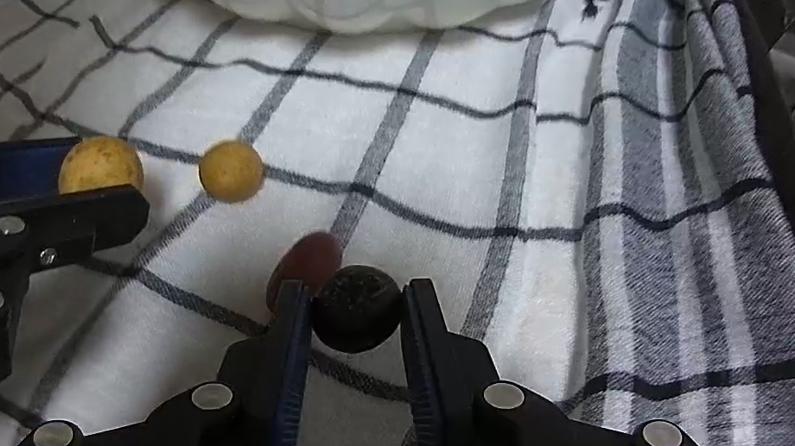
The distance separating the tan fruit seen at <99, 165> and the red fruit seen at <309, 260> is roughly 6.9 centimeters.
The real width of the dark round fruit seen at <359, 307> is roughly 2.2 centimeters.
